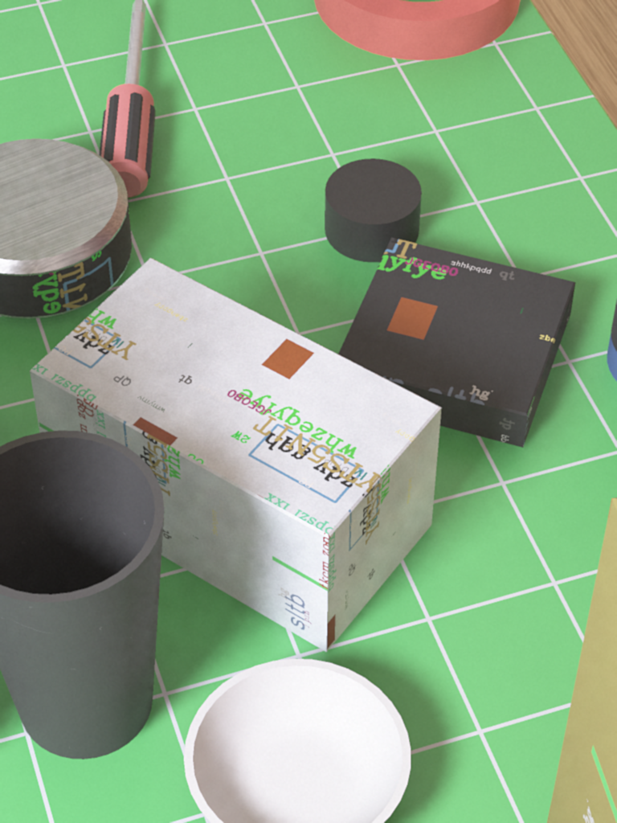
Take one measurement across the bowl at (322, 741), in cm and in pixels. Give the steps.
Actual span: about 7.7 cm
Endpoints: (185, 741), (408, 741)
Apparent span = 408 - 185 = 223 px
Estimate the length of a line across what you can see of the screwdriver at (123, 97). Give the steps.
Actual span: about 2.2 cm
Endpoints: (107, 96), (153, 100)
Apparent span = sqrt((153 - 107)^2 + (100 - 96)^2) = 46 px
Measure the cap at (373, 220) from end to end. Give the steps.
Actual span: about 4.8 cm
Endpoints: (373, 158), (373, 262)
Apparent span = 262 - 158 = 104 px
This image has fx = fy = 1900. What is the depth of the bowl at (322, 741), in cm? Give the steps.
Distance = focal length * actual span / apparent span = 1900 * 7.7 / 223 = 65.6 cm
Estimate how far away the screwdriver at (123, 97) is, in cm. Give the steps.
Distance = focal length * actual span / apparent span = 1900 * 2.2 / 46 = 90.9 cm
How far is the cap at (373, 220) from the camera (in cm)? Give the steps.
Distance = focal length * actual span / apparent span = 1900 * 4.8 / 104 = 87.7 cm
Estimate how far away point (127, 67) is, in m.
0.912
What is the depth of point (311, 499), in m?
0.666
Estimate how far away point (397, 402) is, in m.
0.696
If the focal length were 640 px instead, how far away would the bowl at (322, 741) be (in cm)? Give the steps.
Distance = focal length * actual span / apparent span = 640 * 7.7 / 223 = 22.1 cm
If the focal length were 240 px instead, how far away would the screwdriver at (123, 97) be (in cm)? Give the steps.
Distance = focal length * actual span / apparent span = 240 * 2.2 / 46 = 11.5 cm
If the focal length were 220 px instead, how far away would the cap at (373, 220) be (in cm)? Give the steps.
Distance = focal length * actual span / apparent span = 220 * 4.8 / 104 = 10.2 cm
